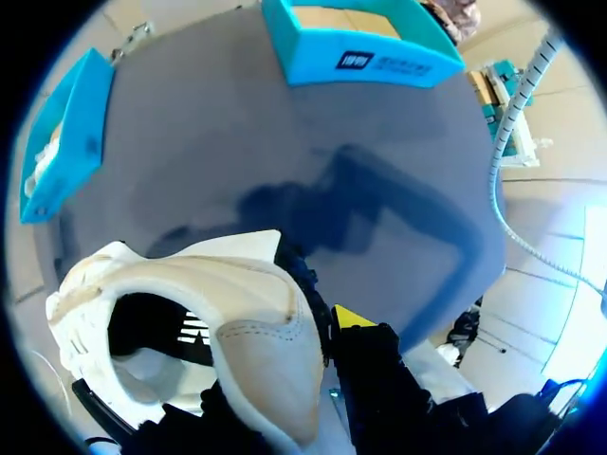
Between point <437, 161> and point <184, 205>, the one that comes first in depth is point <184, 205>.
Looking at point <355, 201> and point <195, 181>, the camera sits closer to point <195, 181>.
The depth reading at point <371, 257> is 35.1 cm.
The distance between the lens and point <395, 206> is 35.2 cm.
